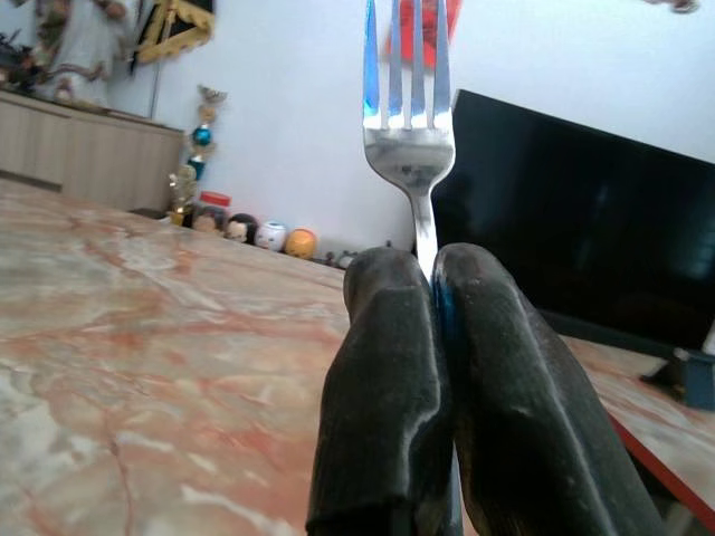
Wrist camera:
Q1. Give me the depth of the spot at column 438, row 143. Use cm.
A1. Approximately 12.1 cm.

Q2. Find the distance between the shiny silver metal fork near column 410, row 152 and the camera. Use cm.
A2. Approximately 12.1 cm.

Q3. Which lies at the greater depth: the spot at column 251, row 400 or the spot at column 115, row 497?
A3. The spot at column 251, row 400.

